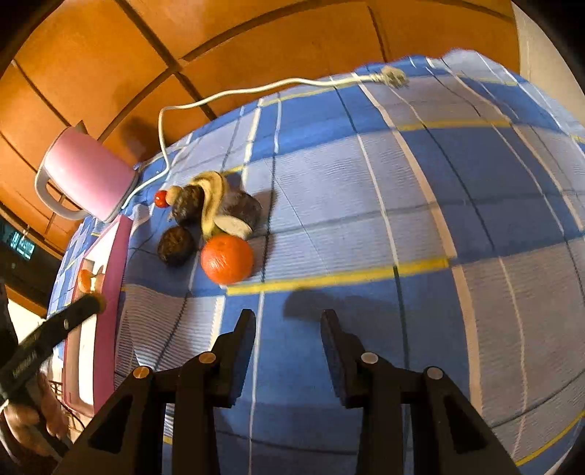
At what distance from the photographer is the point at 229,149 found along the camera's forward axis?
0.29 metres

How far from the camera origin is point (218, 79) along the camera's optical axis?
12.87 inches

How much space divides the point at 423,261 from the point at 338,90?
29.1cm

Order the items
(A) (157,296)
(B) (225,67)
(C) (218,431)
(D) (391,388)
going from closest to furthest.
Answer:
(D) (391,388) → (C) (218,431) → (A) (157,296) → (B) (225,67)

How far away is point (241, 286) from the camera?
0.17 metres

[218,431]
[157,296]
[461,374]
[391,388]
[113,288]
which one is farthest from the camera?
[113,288]

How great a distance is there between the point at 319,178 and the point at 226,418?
0.21m

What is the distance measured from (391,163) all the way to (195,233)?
0.669 feet

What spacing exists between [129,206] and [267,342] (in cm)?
40.0

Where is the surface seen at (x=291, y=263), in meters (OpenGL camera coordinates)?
(0.003, -0.006, -0.163)

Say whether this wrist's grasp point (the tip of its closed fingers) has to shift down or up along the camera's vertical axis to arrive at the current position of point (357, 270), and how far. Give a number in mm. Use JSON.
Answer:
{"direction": "up", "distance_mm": 27}

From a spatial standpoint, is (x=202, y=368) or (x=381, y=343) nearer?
(x=202, y=368)

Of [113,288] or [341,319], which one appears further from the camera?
[113,288]

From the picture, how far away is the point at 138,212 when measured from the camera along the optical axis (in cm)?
29.1

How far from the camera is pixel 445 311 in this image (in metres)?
0.10

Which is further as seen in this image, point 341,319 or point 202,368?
point 341,319

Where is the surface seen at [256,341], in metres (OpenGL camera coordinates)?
(-0.021, -0.058, -0.142)

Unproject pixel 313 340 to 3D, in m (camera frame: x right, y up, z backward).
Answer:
(0.016, -0.051, -0.129)

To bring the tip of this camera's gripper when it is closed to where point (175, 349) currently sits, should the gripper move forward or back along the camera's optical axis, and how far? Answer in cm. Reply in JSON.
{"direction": "forward", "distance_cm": 2.1}

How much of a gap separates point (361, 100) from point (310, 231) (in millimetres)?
213

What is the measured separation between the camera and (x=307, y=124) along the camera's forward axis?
244mm

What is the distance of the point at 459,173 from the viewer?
0.14 meters

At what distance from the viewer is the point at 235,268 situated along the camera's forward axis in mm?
151

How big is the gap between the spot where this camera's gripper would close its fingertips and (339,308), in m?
0.03

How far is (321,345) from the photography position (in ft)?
0.41

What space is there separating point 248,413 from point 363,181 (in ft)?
0.64

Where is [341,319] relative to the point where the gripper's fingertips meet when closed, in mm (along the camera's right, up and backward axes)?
(31, -2, 0)
